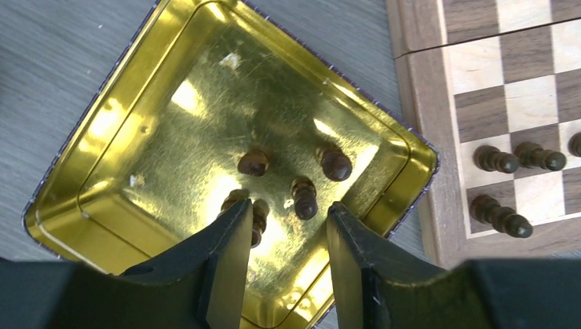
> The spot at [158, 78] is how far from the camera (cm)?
21.9 centimeters
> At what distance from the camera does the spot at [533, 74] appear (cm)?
19.9 centimeters
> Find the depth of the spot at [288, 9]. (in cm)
21.8 centimeters
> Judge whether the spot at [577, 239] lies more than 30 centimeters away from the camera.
no
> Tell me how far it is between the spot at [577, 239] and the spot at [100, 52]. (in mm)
333 millimeters
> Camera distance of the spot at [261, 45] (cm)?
21.5 centimeters
